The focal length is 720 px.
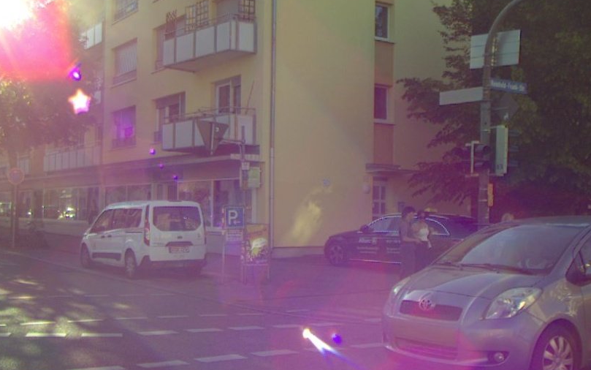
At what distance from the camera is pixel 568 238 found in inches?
332

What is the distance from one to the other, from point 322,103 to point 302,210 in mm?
3447

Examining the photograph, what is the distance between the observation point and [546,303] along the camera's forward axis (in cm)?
657

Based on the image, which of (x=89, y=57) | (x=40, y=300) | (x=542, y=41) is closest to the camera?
(x=40, y=300)

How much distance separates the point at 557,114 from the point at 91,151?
67.2ft

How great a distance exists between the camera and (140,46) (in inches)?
1149

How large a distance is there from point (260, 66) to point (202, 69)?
347 cm

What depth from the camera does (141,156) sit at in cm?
2639

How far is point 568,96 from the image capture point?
882 inches

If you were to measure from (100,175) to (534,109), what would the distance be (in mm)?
19808

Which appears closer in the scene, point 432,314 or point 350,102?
point 432,314

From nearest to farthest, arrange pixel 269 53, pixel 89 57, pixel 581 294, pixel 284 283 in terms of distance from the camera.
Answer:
1. pixel 581 294
2. pixel 284 283
3. pixel 269 53
4. pixel 89 57

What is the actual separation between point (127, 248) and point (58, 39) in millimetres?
11260

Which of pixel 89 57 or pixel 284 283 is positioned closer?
pixel 284 283

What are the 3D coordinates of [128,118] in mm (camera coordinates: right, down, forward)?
(-7199, -2787, 30403)

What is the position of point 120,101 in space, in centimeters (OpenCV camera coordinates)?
(-773, -355, 3108)

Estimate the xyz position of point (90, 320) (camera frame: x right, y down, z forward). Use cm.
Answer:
(-262, 167, 891)

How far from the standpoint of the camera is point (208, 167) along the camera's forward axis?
81.5ft

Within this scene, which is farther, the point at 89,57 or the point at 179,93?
the point at 89,57

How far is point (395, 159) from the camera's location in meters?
25.9

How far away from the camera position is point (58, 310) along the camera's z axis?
31.5 feet

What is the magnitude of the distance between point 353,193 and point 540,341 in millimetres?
18153

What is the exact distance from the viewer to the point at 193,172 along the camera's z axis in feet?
83.0
